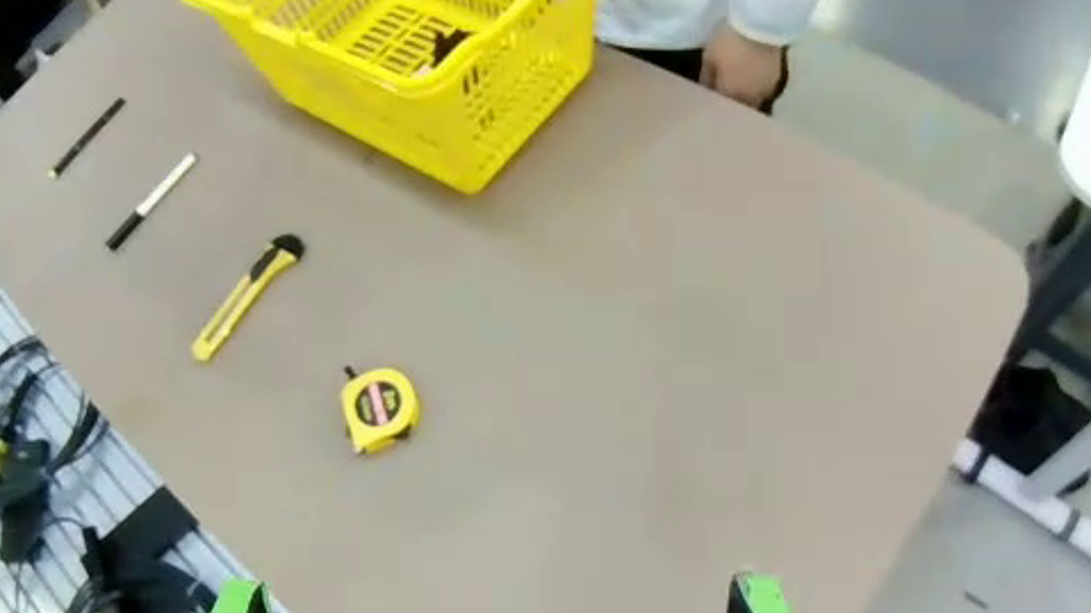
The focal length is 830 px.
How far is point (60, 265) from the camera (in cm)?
82.8
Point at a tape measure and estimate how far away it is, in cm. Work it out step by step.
Pixel: (379, 399)
Edges: (380, 370), (380, 450)
Size in the image = 450 - 370 = 80 px
Physical size ≈ 6.4 cm
Distance from the camera = focal length × physical size / size in the image = 830 × 6.4 / 80 = 66.4 cm
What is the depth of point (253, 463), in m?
0.670
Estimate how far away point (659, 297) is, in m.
0.663
